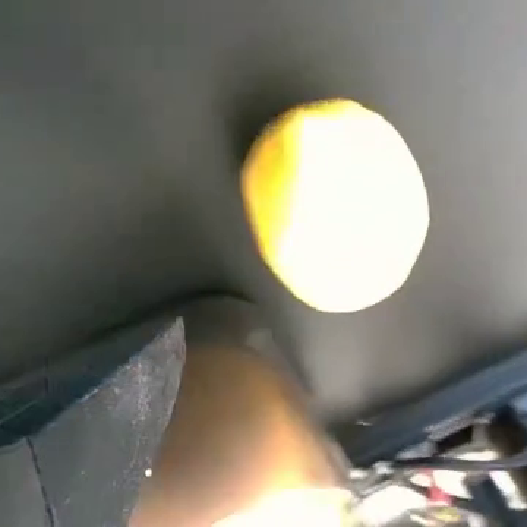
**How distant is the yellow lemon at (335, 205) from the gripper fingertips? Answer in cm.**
~4 centimetres

